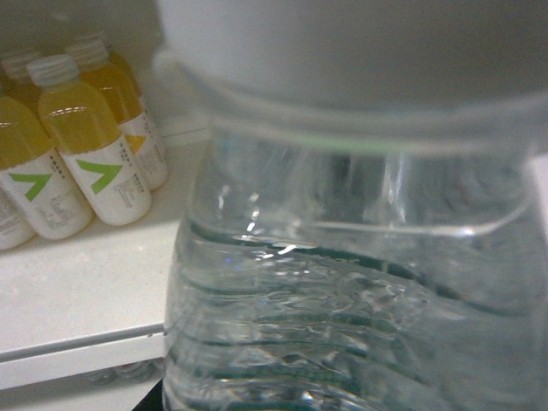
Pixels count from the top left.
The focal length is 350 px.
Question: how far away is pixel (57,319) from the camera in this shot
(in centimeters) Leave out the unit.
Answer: 31.9

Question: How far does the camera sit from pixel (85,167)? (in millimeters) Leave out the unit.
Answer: 362

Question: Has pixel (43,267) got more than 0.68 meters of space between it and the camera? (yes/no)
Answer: no

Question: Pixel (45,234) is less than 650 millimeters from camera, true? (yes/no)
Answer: yes

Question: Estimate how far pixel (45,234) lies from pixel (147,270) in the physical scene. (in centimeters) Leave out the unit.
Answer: 14.8

